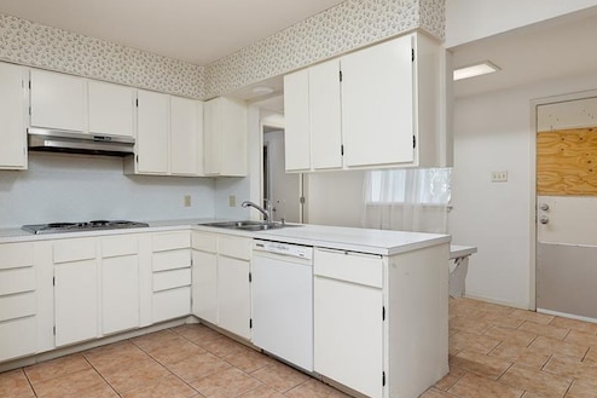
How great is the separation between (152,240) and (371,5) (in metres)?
2.34

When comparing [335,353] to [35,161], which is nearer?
[335,353]

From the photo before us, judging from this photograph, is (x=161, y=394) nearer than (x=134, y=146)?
Yes

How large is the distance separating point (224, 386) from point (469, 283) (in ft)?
10.1

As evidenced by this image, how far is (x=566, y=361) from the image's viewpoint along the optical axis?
254 centimetres

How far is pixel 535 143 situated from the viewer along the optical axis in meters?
3.76

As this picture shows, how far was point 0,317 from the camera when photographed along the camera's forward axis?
8.09 feet

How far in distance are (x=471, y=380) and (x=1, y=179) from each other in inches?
142

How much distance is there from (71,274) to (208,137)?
170cm

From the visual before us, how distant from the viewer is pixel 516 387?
2.17 meters

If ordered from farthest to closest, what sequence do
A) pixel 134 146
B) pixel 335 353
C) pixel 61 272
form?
pixel 134 146, pixel 61 272, pixel 335 353

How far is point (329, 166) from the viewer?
106 inches

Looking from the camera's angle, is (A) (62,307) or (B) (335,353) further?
(A) (62,307)

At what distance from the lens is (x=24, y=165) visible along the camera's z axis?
2868mm

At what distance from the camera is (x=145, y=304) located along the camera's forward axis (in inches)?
121

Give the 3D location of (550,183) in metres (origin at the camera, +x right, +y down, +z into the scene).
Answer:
(2.47, -0.15, 3.65)

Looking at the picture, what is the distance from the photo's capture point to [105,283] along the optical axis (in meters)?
2.88

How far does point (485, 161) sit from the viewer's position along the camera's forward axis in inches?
162

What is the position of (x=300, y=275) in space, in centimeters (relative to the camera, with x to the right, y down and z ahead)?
(1, 46, 229)

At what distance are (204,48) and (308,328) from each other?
251 cm

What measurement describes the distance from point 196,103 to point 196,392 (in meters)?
2.64

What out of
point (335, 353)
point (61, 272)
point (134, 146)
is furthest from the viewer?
point (134, 146)

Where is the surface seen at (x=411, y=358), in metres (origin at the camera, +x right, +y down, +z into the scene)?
(0.61, 0.86, 2.01)
